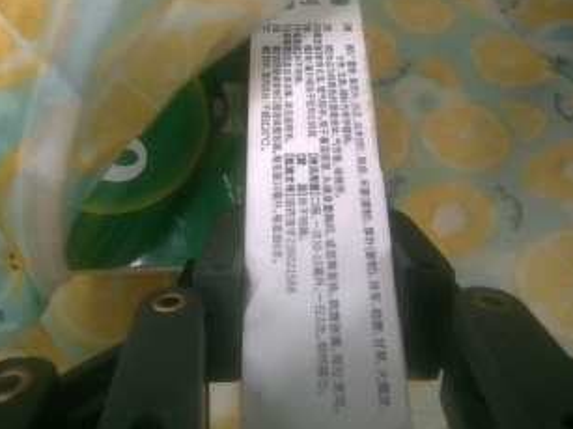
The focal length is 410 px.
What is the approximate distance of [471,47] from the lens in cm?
26.6

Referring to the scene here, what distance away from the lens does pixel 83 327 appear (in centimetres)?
16.4

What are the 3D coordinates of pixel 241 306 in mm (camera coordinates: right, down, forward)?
(-8, 16, 69)

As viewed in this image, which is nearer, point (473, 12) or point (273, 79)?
point (273, 79)

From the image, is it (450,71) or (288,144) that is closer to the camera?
(288,144)

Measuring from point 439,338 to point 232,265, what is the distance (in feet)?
0.12

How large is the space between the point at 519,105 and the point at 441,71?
0.167 feet

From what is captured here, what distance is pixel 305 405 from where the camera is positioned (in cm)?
6.2

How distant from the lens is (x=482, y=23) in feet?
0.91

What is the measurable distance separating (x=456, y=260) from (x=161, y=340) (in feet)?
0.58

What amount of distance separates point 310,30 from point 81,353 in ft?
0.49

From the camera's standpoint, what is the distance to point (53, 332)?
0.526ft

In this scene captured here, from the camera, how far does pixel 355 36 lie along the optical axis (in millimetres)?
90

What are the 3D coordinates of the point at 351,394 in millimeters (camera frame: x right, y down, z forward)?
(10, 28, 62)

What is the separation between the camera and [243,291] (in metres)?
0.07

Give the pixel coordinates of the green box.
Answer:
(153, 176)

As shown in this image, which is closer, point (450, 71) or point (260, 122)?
point (260, 122)

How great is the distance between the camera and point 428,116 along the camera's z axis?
23.8 cm
